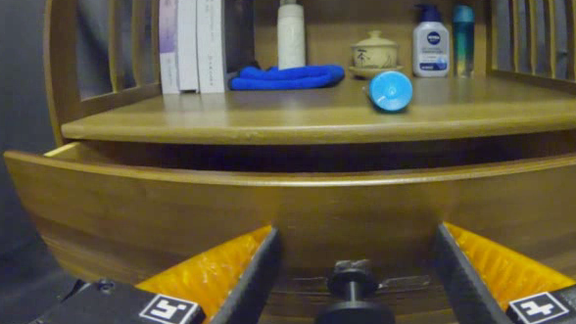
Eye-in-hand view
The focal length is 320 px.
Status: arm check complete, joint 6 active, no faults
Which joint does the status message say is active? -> The status message says joint 6 is active.
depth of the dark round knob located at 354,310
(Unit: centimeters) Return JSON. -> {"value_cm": 11.4}
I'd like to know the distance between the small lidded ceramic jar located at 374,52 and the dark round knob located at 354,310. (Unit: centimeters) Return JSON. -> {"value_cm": 40.8}
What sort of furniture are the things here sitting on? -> A wooden cabinet shelf
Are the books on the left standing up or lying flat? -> The books are standing upright.
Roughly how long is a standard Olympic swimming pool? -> A standard Olympic swimming pool is 50 metres long.
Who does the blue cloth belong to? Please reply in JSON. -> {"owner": null, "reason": "The photo can't show who owns the cloth."}
